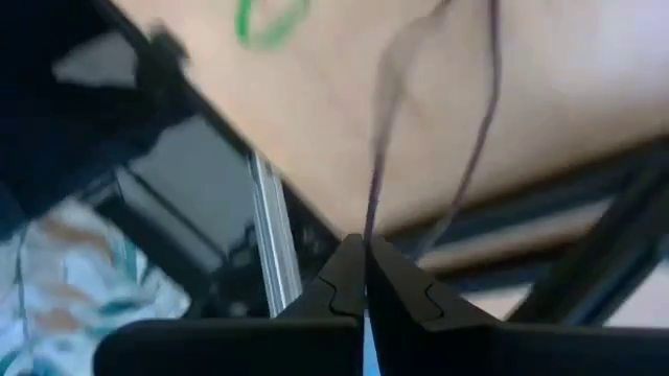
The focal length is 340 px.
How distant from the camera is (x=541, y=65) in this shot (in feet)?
0.53

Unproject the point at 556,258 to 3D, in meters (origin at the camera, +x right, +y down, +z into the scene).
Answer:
(0.135, 0.042, 0.205)

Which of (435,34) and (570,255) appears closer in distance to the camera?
(570,255)

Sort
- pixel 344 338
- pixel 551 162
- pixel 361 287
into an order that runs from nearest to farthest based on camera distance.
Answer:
1. pixel 344 338
2. pixel 361 287
3. pixel 551 162

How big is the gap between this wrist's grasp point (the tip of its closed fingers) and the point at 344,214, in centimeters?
16.2

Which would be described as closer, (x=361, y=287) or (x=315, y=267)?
(x=361, y=287)

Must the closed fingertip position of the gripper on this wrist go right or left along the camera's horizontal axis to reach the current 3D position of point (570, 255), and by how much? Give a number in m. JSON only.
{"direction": "right", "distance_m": 0.085}

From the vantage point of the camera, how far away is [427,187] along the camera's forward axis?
0.23 meters

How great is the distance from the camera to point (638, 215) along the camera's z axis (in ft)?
0.44

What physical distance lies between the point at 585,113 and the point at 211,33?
21.3 cm

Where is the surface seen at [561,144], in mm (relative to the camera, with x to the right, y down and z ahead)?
(121, -24, 181)

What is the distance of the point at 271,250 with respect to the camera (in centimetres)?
25.6

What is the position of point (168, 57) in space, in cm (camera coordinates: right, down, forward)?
(-11.2, -8.8, 22.6)

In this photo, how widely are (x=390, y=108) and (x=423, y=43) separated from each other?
41mm

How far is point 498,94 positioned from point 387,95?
5.9cm

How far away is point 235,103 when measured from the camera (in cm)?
23.7

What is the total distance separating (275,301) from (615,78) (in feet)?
0.77

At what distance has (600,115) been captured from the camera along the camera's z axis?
0.17m

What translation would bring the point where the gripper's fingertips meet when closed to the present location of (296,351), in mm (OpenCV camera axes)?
(-15, -1, -74)

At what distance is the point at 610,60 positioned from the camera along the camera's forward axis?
15.0 cm

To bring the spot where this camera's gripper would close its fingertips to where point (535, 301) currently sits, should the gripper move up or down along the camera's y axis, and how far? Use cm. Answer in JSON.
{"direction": "down", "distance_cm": 2.7}

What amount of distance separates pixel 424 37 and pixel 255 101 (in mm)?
117

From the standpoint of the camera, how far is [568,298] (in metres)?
0.13

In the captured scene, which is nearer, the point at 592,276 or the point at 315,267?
the point at 592,276

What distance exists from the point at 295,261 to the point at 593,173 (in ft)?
0.65

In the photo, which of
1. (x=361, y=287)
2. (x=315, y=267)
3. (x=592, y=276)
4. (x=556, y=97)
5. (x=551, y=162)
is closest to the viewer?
(x=361, y=287)

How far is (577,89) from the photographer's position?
162mm
